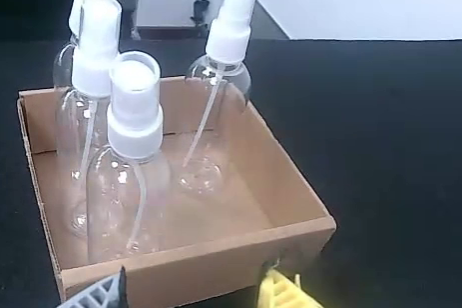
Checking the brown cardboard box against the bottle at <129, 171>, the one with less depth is the bottle.
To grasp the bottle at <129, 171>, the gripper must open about 34 mm.
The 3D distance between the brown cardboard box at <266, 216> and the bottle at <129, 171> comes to 147 mm.
